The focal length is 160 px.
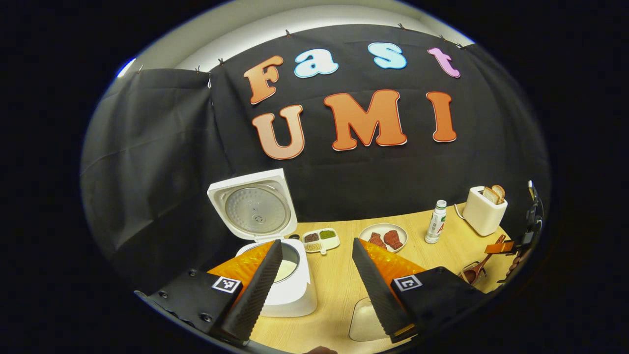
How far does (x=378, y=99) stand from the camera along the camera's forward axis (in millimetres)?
593

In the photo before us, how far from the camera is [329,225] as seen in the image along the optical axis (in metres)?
0.798

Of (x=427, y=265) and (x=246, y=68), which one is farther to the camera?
(x=246, y=68)

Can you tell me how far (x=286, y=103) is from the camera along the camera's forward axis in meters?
0.749

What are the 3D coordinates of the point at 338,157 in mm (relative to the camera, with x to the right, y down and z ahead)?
(125, -120, 758)

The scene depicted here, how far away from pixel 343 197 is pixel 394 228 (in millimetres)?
326

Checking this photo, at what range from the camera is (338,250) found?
0.576 metres

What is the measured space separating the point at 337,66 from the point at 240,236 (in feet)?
3.152

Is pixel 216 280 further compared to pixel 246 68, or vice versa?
pixel 246 68

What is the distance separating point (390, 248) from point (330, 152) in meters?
0.568

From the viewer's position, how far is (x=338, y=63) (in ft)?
1.899

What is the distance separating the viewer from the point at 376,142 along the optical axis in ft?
2.208

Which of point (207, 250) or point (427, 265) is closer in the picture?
point (427, 265)

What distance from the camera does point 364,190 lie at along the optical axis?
0.768m

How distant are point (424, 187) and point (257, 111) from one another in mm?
1046

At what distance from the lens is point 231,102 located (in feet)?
2.751

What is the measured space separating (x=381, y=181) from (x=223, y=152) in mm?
1029

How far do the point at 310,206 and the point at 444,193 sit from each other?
2.546ft

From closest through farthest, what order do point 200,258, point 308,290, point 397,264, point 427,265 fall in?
point 397,264
point 308,290
point 427,265
point 200,258

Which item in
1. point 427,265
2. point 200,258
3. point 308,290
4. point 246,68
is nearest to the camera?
point 308,290

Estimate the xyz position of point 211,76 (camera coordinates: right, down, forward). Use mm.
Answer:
(-813, -929, 786)

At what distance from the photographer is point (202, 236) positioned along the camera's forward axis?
686 mm

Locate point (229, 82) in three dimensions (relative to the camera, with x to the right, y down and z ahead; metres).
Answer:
(-0.592, -0.772, 0.785)
